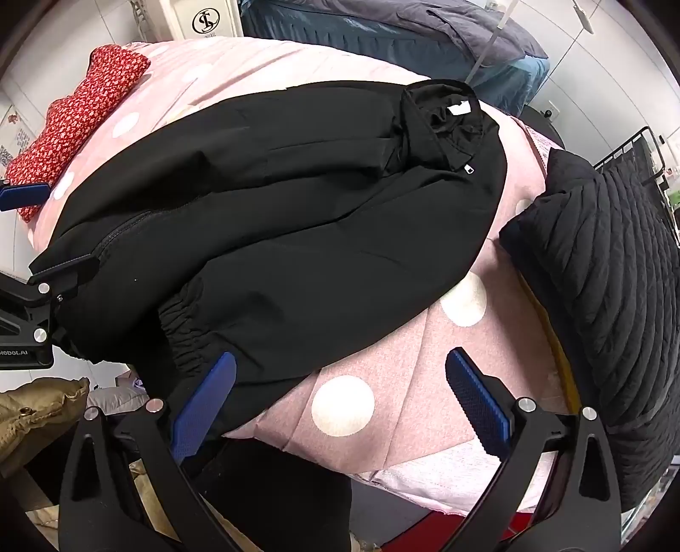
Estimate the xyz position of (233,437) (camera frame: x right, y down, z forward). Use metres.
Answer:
(-0.119, 0.182, 0.242)

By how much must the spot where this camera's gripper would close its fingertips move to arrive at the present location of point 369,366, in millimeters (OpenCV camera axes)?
(33, 57, 138)

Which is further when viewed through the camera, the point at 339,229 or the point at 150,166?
the point at 339,229

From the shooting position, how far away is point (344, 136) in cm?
26.1

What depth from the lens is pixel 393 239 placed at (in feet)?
0.846

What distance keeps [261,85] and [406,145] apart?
0.299m

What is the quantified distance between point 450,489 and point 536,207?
342 mm

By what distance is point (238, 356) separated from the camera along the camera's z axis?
20.8 cm

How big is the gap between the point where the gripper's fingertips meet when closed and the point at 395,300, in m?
0.124

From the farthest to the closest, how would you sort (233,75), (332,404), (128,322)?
(233,75) → (332,404) → (128,322)

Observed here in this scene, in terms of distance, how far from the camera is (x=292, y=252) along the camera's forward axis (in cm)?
23.8

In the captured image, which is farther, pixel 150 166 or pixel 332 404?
pixel 332 404

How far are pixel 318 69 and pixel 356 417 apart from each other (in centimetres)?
57.5

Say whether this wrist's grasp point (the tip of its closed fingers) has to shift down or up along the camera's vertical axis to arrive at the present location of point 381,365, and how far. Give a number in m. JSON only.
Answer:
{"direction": "down", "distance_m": 0.057}

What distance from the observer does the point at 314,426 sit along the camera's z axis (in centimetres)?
24.6

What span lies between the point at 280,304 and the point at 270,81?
42.0 centimetres

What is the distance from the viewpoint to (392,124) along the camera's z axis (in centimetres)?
28.8

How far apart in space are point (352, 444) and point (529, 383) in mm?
239

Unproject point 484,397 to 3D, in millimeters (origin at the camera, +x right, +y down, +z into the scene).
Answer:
(52, 42, 74)

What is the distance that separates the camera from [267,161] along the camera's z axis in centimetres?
23.5

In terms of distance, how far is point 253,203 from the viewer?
0.238 meters

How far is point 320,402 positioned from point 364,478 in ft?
0.413

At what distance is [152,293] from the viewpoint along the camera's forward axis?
0.622ft

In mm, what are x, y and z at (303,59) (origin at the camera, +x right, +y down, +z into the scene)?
(-70, -455, 392)

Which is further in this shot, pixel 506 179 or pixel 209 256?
pixel 506 179

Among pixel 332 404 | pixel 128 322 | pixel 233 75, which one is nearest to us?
pixel 128 322

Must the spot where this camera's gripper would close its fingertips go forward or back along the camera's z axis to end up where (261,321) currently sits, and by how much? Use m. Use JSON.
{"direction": "forward", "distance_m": 0.081}
